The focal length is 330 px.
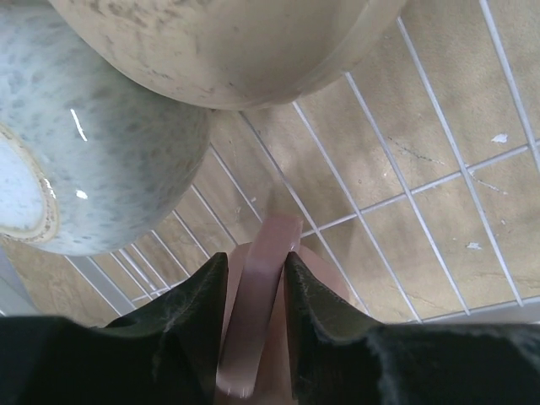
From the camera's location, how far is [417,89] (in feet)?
0.568

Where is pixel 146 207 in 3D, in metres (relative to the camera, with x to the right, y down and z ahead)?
(-0.047, 0.001, 0.121)

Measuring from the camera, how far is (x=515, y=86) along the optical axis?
0.161 metres

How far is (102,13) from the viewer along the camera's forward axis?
0.064 metres

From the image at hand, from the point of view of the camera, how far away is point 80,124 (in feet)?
0.316

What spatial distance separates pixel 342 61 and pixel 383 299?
21.5 cm

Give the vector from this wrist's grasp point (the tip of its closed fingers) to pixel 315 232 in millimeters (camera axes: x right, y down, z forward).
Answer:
(38, -5, 89)

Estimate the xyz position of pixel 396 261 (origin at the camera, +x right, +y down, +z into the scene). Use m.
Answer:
(0.086, 0.039, 0.231)

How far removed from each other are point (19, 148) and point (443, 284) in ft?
0.812

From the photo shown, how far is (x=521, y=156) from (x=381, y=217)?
8.3 cm

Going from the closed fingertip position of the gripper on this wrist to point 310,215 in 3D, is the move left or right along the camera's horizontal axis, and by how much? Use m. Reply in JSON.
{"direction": "right", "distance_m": 0.033}

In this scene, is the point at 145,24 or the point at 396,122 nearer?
the point at 145,24

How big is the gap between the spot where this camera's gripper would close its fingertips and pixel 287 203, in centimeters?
8.9

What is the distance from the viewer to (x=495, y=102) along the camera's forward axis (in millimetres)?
166

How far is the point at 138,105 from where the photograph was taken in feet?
0.345

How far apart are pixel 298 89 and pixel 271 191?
150mm

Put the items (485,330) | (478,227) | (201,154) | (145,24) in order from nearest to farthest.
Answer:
(485,330)
(145,24)
(201,154)
(478,227)

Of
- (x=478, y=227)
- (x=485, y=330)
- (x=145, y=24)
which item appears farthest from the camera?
(x=478, y=227)

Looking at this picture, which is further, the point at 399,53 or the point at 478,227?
the point at 478,227

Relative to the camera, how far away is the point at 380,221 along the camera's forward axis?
0.219 m

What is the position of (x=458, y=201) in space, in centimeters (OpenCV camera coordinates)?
(11.1, -0.3, 19.7)

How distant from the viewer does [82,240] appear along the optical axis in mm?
119

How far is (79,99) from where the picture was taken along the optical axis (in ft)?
0.312

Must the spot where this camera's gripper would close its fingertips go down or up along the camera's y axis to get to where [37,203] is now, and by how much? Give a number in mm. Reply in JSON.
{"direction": "up", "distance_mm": 25}

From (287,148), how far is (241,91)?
0.135m

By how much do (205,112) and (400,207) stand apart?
135 mm

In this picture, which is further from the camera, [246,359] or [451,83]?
[451,83]
